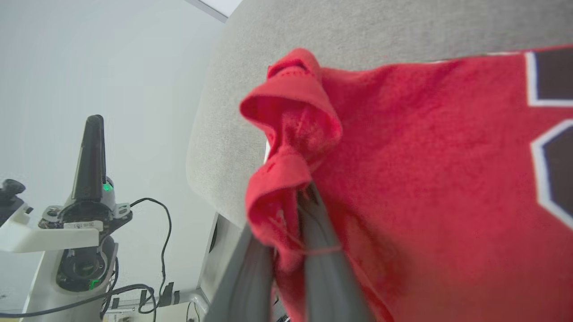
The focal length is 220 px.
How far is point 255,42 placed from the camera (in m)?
0.371

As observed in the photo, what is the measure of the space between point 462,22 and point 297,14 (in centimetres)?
20.8

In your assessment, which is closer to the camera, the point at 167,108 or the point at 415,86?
the point at 415,86

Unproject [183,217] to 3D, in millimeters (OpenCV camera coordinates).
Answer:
(-514, 300, 1098)

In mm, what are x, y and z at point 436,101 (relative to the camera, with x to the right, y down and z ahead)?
(85, -32, 121)

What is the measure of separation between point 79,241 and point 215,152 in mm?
245

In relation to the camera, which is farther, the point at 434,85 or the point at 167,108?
the point at 167,108

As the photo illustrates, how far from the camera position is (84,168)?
0.214m

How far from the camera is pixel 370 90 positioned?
0.136 m

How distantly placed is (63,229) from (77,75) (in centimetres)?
84.0

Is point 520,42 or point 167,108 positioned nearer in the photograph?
point 520,42

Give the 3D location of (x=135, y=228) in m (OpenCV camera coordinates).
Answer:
(-0.633, 0.298, 0.906)

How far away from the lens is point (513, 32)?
0.111 metres

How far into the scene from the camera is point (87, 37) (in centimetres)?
72.2

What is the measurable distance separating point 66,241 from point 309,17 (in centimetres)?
35.0

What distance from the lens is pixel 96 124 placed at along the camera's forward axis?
8.80 inches

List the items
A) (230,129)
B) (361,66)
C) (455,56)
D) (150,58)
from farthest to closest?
(150,58) > (230,129) > (361,66) > (455,56)

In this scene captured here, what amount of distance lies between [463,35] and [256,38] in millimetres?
318

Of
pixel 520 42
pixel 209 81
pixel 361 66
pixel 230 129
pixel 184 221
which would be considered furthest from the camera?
pixel 184 221

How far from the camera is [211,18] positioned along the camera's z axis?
3.056 ft

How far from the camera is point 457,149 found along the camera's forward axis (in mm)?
109

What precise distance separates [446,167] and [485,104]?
37 mm

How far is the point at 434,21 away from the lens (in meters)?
0.146
